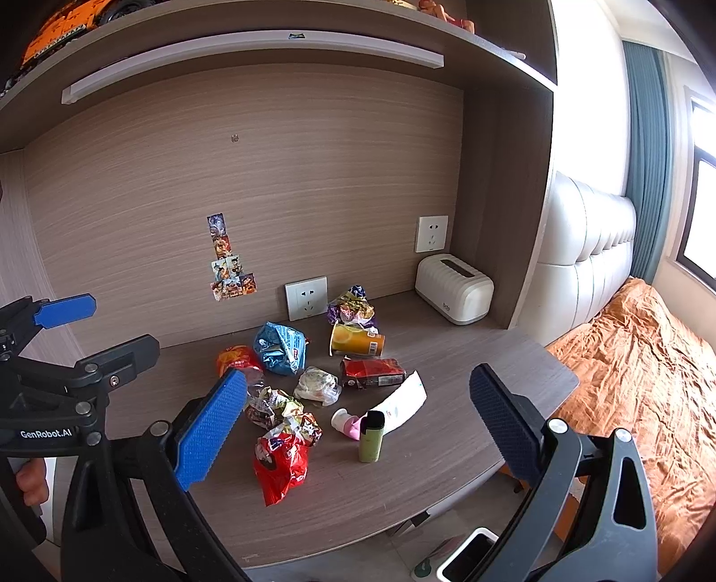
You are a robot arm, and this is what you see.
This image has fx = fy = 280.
The depth of the blue bag at x=279, y=349 is 16 inches.
The depth of the red snack bag at x=279, y=466 is 10 inches.
The depth of the upright green cylinder at x=372, y=437 is 11 inches.
The depth of the white toaster-like box at x=454, y=293 is 21 inches.
